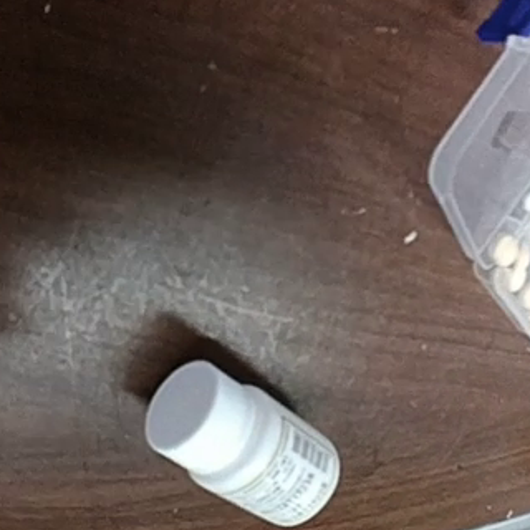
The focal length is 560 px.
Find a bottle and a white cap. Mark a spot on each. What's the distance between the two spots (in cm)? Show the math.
Bottle: pixel (242, 446), depth ≈ 14.6 cm
White cap: pixel (202, 413), depth ≈ 14.1 cm
Gap across the image ≈ 1.4 cm
Depth gap = 14.6 - 14.1 = 0.5 cm
Straight-line distance = sqrt(gap across the image^2 + depth gap^2) = sqrt(1.4^2 + 0.5^2) = 1.5 cm
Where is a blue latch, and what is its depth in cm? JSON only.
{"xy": [522, 7], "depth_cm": 14.5}
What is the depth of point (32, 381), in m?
0.144
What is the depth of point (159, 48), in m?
0.126
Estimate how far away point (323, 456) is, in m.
0.168
